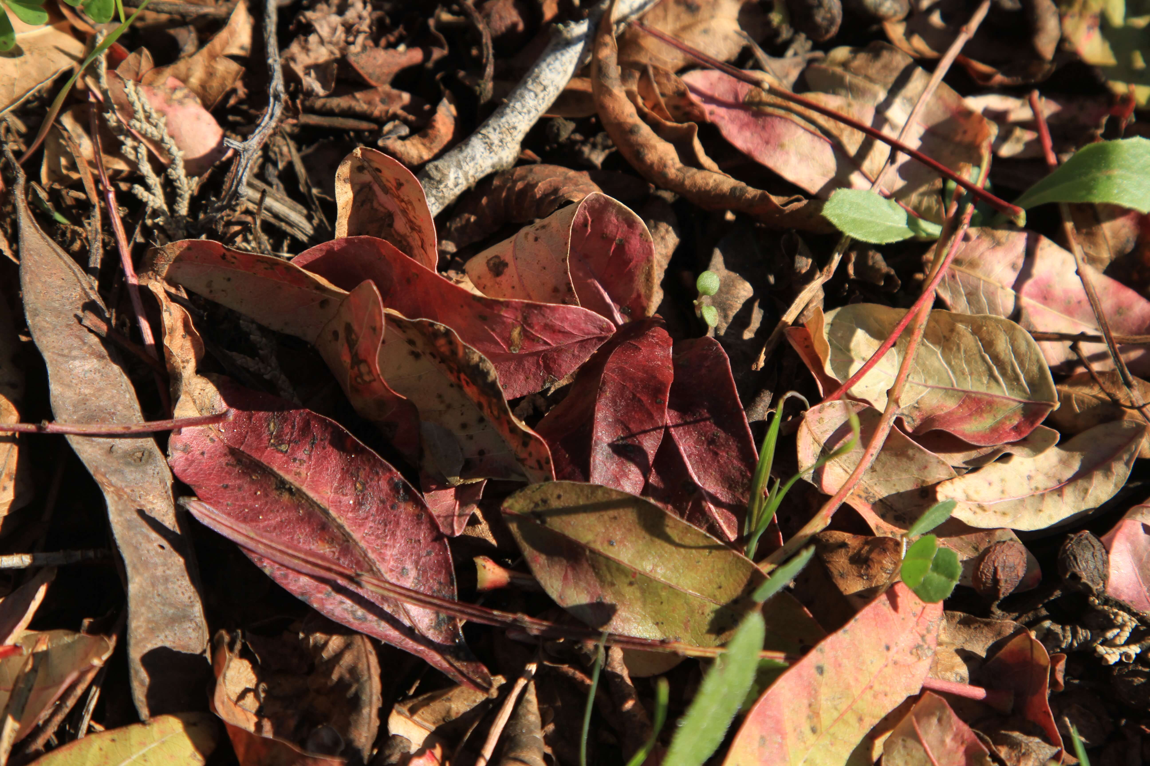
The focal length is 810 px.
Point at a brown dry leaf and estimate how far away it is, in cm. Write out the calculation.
Pixel: (119, 478)
Edges: (22, 179), (192, 708)
Span in pixels = sqrt((192 - 22)^2 + (708 - 179)^2) = 556 px
True span: about 10.9 cm
Depth = focal length * true span / span in pixels = 810 * 10.9 / 556 = 15.9 cm
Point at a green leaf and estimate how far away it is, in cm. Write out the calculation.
Pixel: (867, 216)
Edges: (826, 203), (916, 232)
Span in pixels = sqrt((916 - 826)^2 + (232 - 203)^2) = 95 px
True span: about 2.2 cm
Depth = focal length * true span / span in pixels = 810 * 2.2 / 95 = 18.8 cm
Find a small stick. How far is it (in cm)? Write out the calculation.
Pixel: (839, 118)
Edges: (633, 22), (1022, 211)
Span in pixels = sqrt((1022 - 633)^2 + (211 - 22)^2) = 432 px
True span: about 10.7 cm
Depth = focal length * true span / span in pixels = 810 * 10.7 / 432 = 20.1 cm
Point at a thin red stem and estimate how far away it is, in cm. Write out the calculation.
Pixel: (428, 600)
Edges: (180, 503), (791, 659)
Span in pixels = sqrt((791 - 180)^2 + (659 - 503)^2) = 631 px
True span: about 11.8 cm
Depth = focal length * true span / span in pixels = 810 * 11.8 / 631 = 15.1 cm
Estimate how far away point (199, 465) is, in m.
0.158
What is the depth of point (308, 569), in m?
0.153
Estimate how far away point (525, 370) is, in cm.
16.3
